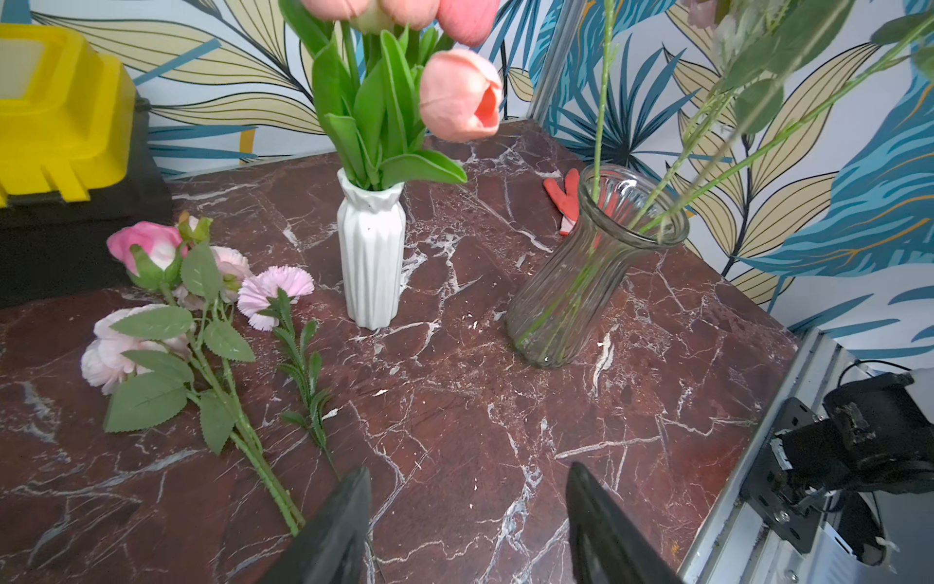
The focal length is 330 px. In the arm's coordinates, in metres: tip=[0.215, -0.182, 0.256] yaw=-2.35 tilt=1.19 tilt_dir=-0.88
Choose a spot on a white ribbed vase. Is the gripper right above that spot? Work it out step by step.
White ribbed vase: pixel (371, 264)
Going straight down, the gripper lands at: (395, 552)
Gap right in the image ≈ -0.058 m
Gap up in the image ≈ 0.196 m
Image right, in the arm's axes = (cos(yaw), sin(yaw)) = (cos(-2.35), sin(-2.35)) = (-0.703, -0.711)
Image up, in the arm's axes = (-sin(yaw), cos(yaw)) = (0.711, -0.703)
Move = gap right · image right + gap up · image up = -0.058 · (-0.703, -0.711) + 0.196 · (0.711, -0.703) = (0.180, -0.097) m
New position = tip + move = (0.215, -0.182) + (0.180, -0.097) = (0.395, -0.279) m
Distance to move = √(0.180² + (-0.097)²) = 0.204 m
Lined up (within 0.02 m)? 0.204 ≥ 0.02, so no
